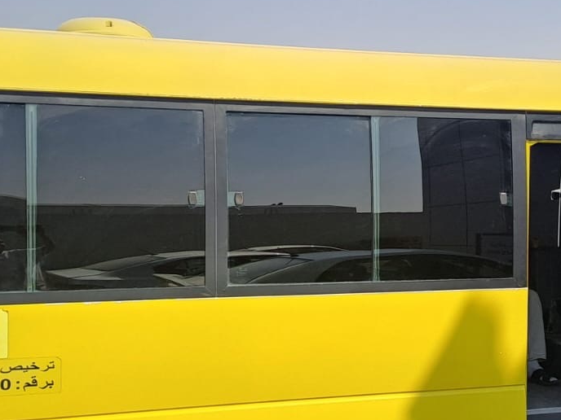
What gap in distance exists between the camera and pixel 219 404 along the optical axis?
4137mm

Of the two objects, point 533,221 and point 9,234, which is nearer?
point 9,234

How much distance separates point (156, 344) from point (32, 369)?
545 millimetres

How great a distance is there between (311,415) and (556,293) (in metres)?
2.70

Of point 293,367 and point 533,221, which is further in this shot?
point 533,221

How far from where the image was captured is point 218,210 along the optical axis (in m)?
4.20

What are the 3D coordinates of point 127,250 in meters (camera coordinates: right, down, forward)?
(-0.71, 0.19, 4.10)

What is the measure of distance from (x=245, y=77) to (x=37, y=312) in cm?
146

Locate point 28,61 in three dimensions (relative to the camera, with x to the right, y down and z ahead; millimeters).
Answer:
(-1142, -683, 4043)

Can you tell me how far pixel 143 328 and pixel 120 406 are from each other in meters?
0.37

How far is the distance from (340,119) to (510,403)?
178 centimetres

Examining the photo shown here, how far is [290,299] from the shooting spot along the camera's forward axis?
4217 mm

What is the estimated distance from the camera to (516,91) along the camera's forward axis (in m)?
4.55

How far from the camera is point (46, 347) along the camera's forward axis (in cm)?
395

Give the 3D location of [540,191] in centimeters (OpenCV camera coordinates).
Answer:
(190, -14, 612)

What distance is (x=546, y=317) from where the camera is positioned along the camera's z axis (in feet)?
20.4

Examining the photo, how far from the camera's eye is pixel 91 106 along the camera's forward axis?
13.4ft

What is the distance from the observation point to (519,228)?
4577 millimetres

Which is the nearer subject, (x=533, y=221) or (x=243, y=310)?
(x=243, y=310)

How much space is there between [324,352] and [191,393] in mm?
671

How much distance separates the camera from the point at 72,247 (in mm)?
4031
